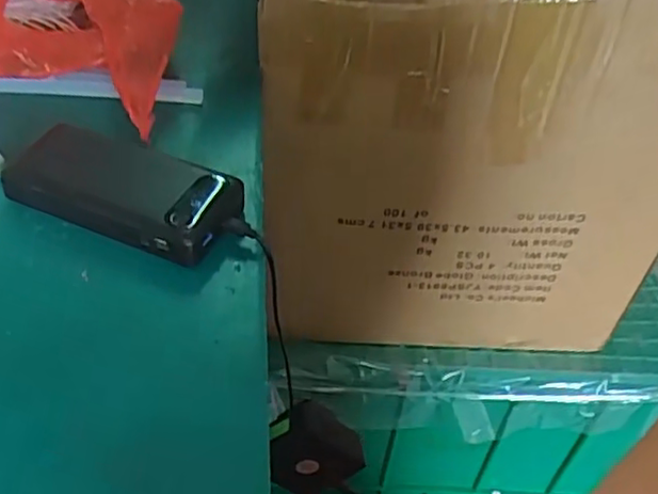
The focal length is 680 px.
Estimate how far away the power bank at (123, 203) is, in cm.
46.4
